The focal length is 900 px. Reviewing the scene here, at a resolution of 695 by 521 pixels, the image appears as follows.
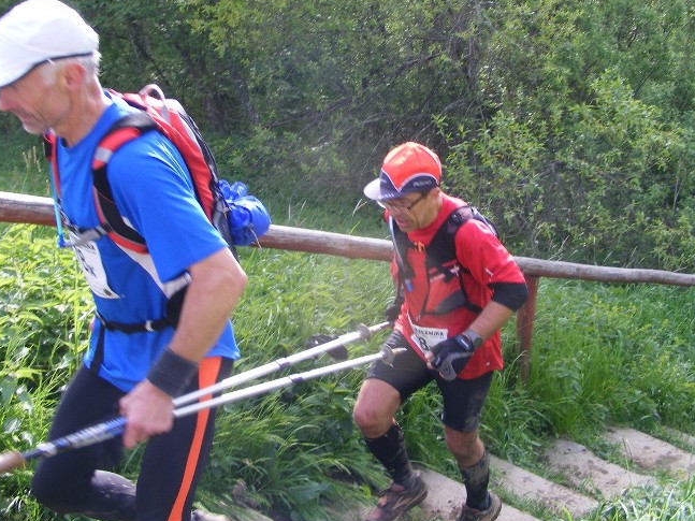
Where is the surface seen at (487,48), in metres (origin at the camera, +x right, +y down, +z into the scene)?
(1.54, -2.34, 9.98)

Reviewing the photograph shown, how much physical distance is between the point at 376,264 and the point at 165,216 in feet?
12.2

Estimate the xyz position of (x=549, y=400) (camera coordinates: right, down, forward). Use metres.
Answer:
(1.29, 0.89, 5.87)

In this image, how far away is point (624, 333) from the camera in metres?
7.08

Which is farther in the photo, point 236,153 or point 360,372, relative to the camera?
point 236,153

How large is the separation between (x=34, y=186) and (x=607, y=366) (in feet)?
23.5

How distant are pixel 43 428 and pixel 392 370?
59.2 inches

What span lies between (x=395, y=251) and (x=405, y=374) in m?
0.55

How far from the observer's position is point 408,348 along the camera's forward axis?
407 cm

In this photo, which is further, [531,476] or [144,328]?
[531,476]

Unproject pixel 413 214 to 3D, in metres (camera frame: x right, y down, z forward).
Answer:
(0.27, -0.19, 3.73)

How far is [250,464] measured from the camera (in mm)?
3941

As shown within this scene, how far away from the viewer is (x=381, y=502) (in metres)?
4.10

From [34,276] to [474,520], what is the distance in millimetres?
2273

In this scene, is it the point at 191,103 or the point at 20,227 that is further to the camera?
the point at 191,103

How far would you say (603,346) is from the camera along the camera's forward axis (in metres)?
6.75

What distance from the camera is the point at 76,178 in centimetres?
238

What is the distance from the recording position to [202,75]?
1490 cm

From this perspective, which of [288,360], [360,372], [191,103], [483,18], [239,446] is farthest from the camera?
[191,103]

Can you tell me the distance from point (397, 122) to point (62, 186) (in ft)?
29.3

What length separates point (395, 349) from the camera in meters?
4.03

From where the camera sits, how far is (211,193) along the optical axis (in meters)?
2.51

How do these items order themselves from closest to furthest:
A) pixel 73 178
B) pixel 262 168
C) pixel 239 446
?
pixel 73 178 → pixel 239 446 → pixel 262 168
